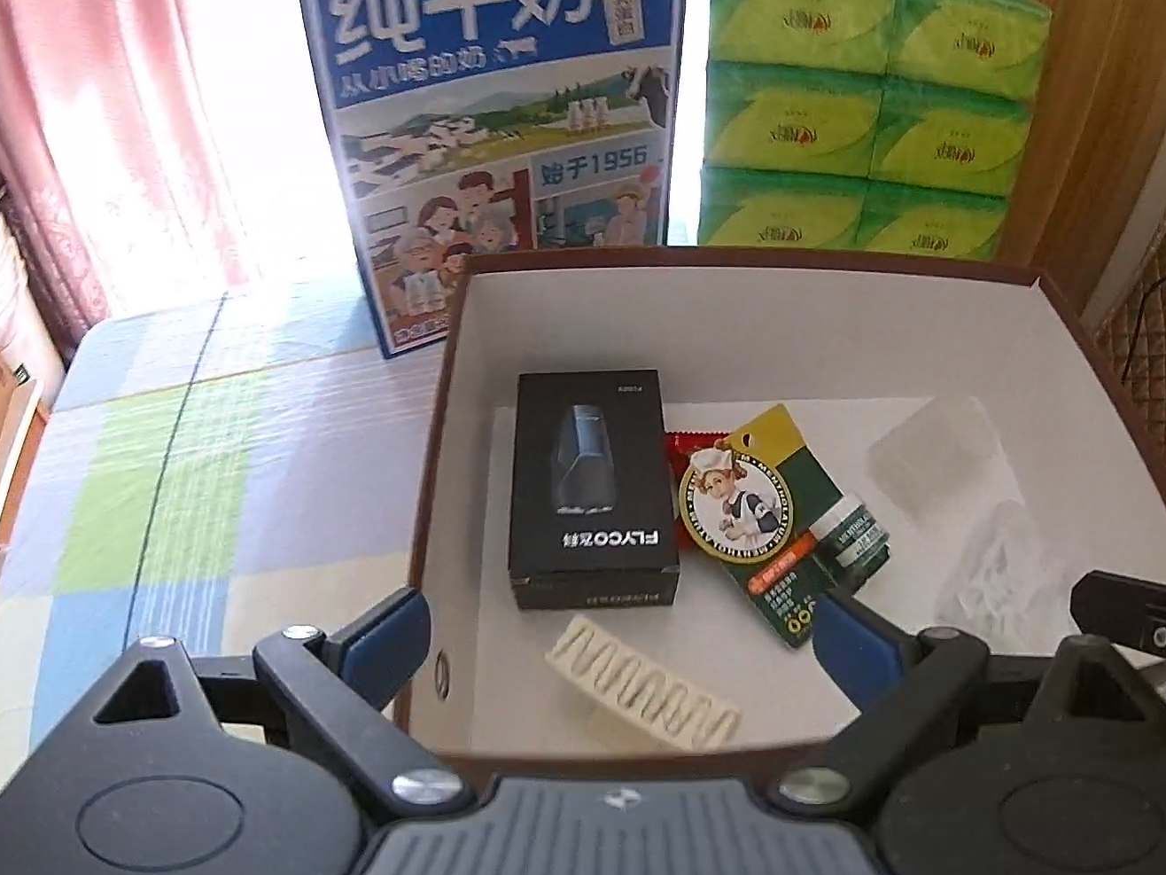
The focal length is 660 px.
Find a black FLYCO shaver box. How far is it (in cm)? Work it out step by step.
Position in the image: (593, 513)
Opposite edges: (512, 493), (669, 486)
Span in pixels = sqrt((669 - 512)^2 + (493 - 486)^2) = 157 px
Actual span: about 7.6 cm
Depth = focal length * actual span / span in pixels = 660 * 7.6 / 157 = 31.9 cm
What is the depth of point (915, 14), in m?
0.351
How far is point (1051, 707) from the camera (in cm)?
6.8
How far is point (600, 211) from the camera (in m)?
0.430
